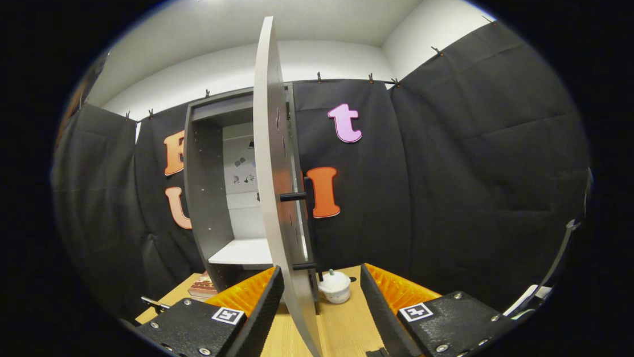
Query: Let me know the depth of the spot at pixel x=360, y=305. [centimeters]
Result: 60.6
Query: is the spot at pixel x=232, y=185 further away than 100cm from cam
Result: Nope
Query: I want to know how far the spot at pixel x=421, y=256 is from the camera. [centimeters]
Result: 98.4
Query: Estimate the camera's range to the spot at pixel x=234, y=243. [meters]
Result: 0.723
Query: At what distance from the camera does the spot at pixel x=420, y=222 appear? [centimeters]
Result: 101.9
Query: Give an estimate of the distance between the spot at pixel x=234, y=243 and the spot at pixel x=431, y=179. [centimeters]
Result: 114.6
